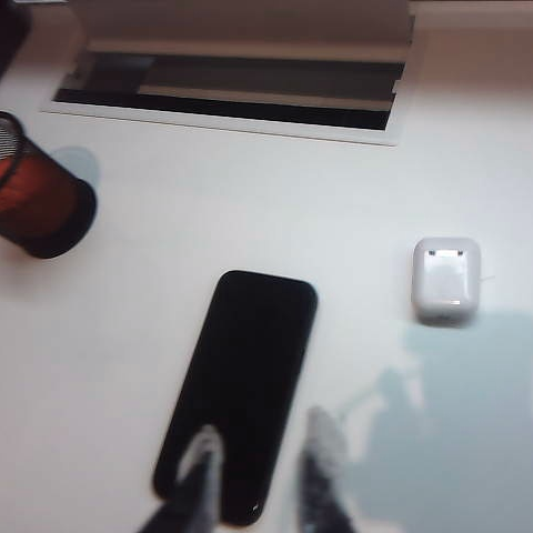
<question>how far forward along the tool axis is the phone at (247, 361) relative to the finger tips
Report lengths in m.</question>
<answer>0.206 m</answer>
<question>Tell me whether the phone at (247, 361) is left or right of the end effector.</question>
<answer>Left</answer>
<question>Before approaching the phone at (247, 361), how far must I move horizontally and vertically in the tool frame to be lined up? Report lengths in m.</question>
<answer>Left: 0.037 m / down: 0.163 m</answer>
